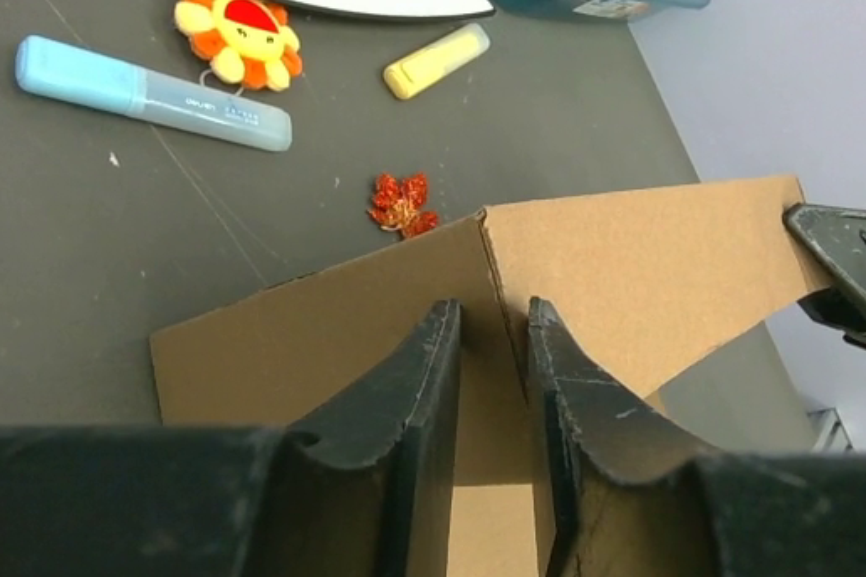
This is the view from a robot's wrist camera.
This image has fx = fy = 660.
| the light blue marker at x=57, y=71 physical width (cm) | 2.2 |
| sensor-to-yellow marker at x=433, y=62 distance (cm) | 43.2 |
